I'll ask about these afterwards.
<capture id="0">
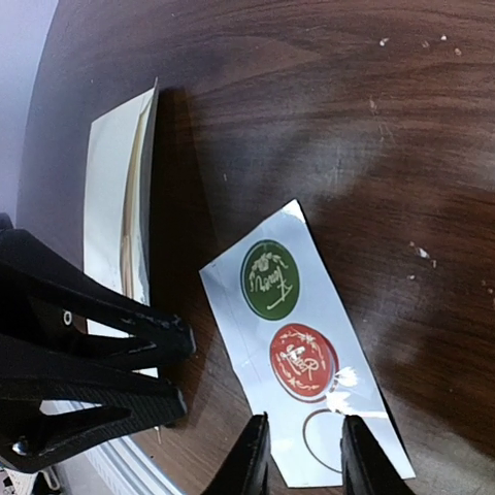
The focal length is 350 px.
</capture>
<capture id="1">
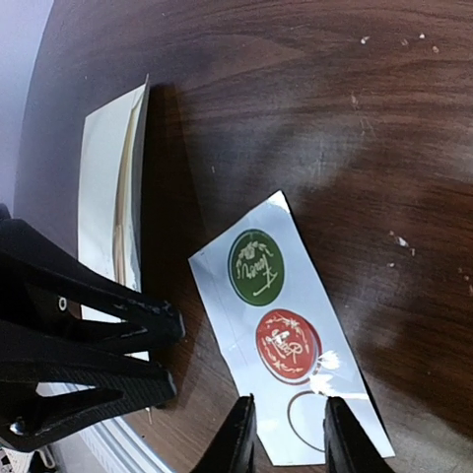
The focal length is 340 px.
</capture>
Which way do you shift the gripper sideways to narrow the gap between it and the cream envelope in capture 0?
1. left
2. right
1. left
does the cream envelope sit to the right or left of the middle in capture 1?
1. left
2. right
1. left
